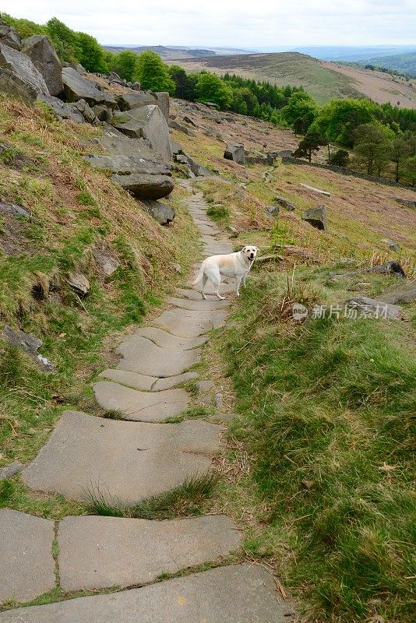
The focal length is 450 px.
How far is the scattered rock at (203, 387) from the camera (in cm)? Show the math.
Edge pixels: (195, 386), (214, 386)
True size ≈ 28.9 cm
Apparent size = 214 − 195 = 19 px
Distance from the camera = focal length × true size ÷ apparent size = 450 × 28.9 ÷ 19 = 684.5 cm
